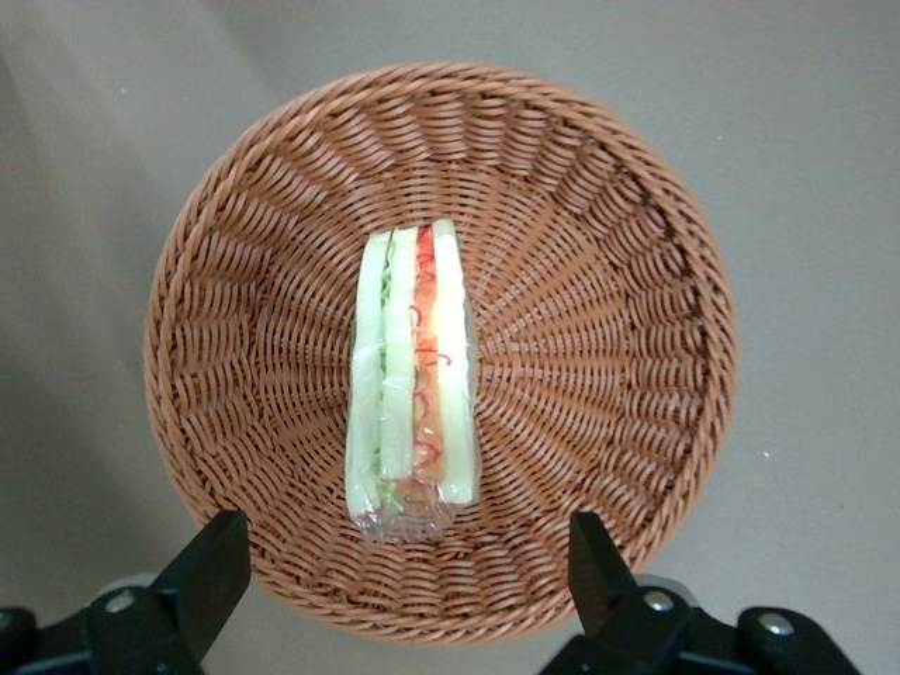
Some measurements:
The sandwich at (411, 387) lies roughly 0.068 metres from the fingertips.
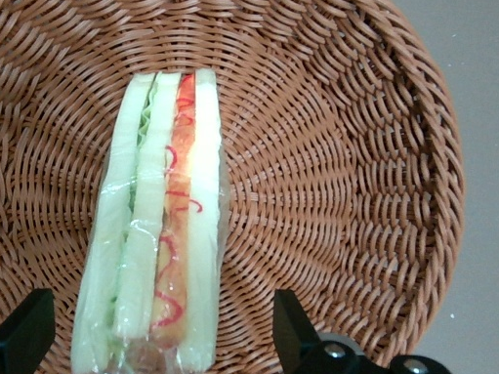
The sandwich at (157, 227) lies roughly 0.036 metres from the fingertips.
